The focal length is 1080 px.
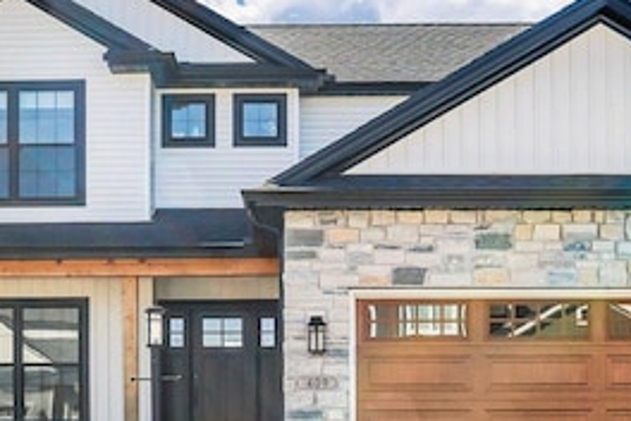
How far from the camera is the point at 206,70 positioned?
15.6 metres

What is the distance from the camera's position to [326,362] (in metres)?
11.1

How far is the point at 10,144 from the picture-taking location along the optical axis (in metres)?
15.3

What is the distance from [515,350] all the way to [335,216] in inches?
92.3

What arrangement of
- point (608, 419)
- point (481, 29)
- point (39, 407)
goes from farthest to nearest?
1. point (481, 29)
2. point (39, 407)
3. point (608, 419)

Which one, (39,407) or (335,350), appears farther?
(39,407)

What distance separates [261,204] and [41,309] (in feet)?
16.3

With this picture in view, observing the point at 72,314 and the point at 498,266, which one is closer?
the point at 498,266

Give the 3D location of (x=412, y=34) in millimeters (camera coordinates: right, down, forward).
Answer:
(1645, -2945, 18481)

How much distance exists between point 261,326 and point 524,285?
190 inches

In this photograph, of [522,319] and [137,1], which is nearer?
[522,319]

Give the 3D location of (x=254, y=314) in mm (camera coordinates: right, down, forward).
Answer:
(-831, 1434, 14952)

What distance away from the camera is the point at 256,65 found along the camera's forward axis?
1558cm

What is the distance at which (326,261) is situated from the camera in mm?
11258

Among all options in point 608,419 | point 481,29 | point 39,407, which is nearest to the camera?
point 608,419

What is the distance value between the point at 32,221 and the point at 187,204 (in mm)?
2097

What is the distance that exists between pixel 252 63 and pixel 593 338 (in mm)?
6803

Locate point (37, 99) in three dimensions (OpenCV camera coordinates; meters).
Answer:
(-3.79, -1.50, 15.37)

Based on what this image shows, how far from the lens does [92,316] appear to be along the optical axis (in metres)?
14.8

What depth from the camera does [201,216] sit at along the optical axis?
15.2 metres

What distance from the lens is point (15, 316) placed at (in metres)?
14.9

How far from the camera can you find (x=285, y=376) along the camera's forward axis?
1115cm

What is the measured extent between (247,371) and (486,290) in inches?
186
